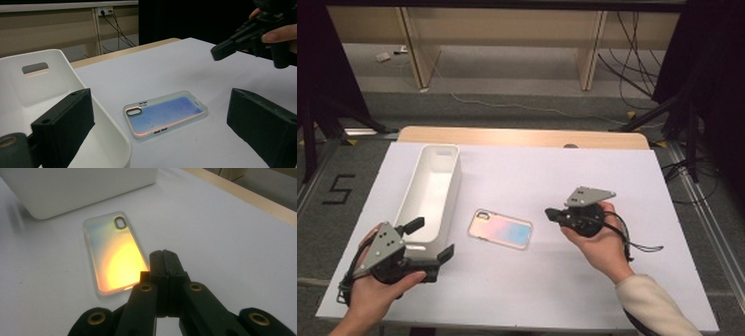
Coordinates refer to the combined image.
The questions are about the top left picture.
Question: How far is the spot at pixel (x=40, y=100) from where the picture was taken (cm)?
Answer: Approximately 29.9 centimeters

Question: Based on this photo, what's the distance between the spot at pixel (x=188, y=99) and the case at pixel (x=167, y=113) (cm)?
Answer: Approximately 6.6 centimeters

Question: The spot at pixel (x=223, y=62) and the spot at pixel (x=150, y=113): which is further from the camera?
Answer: The spot at pixel (x=223, y=62)

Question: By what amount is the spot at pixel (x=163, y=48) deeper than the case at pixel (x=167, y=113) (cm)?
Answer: Approximately 28.3 centimeters

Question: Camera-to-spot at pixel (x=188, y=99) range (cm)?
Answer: Approximately 32.0 centimeters

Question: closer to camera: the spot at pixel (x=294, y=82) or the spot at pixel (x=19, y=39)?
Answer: The spot at pixel (x=294, y=82)

